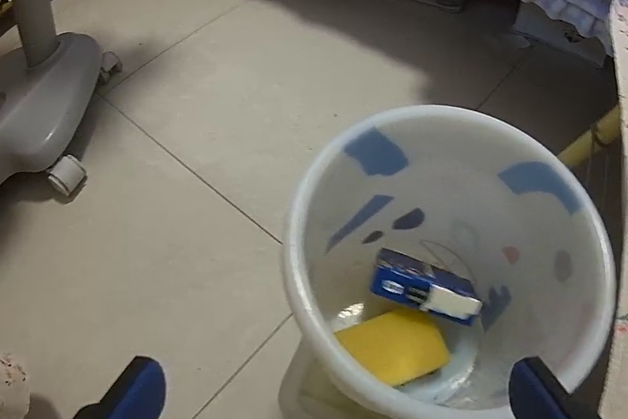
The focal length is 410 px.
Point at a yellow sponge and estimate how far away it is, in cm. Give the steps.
Location: (399, 346)
Edge pixels: (380, 315), (407, 381)
Size in pixels = sqrt((407 - 380)^2 + (381 - 315)^2) = 71 px
Real size ≈ 5.8 cm
Depth = focal length * real size / size in pixels = 410 * 5.8 / 71 = 33.5 cm
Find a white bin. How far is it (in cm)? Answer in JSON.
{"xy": [451, 188], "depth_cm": 29.4}
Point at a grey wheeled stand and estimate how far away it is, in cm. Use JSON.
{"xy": [19, 119], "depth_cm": 51.7}
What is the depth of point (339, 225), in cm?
29.6
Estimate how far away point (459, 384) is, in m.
0.34
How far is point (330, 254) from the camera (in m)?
0.31
